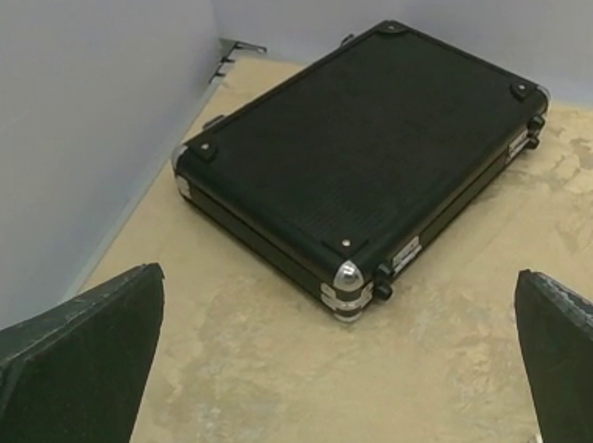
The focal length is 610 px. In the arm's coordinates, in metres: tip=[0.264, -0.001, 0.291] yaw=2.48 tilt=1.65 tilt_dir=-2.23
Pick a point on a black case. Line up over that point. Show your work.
Black case: at (343, 170)
Spot straight below the gripper: below the picture
Error right in the picture: about -0.011 m
Error up in the picture: about 0.269 m
Picture right, in the arm's axes = (cos(yaw), sin(yaw)) = (cos(2.48), sin(2.48)) = (-0.789, 0.614)
Picture up, in the arm's axes = (-sin(yaw), cos(yaw)) = (-0.614, -0.789)
Move = error right * picture right + error up * picture up = -0.011 * (-0.789, 0.614) + 0.269 * (-0.614, -0.789) = (-0.156, -0.219) m
New position = tip + move = (0.264, -0.001) + (-0.156, -0.219) = (0.108, -0.220) m
Distance to move = sqrt((-0.156)^2 + (-0.219)^2) = 0.269 m
Lined up before the move (within 0.02 m)? 0.269 >= 0.02, so no
